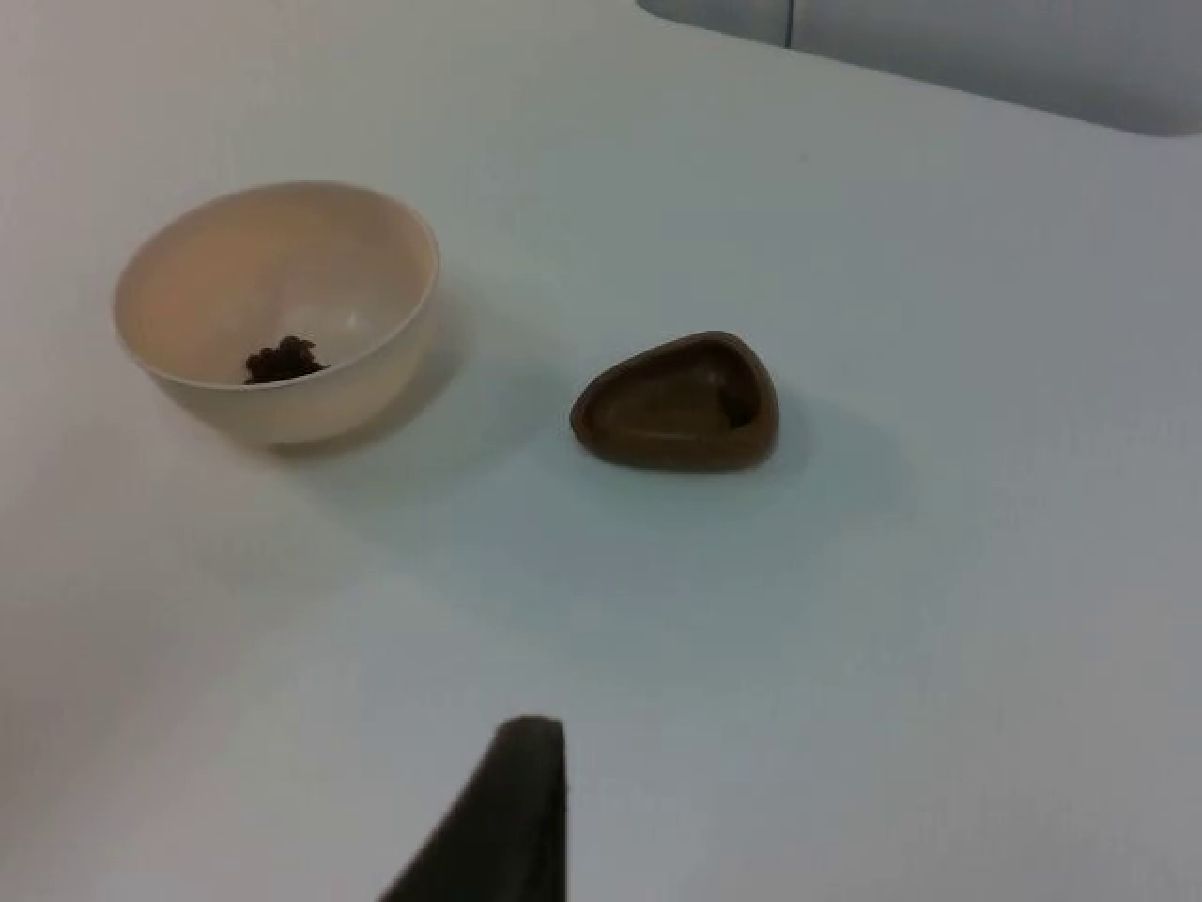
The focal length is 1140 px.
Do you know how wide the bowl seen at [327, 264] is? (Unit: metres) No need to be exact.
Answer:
about 0.14 m
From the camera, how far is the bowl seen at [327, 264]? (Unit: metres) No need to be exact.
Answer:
about 0.58 m
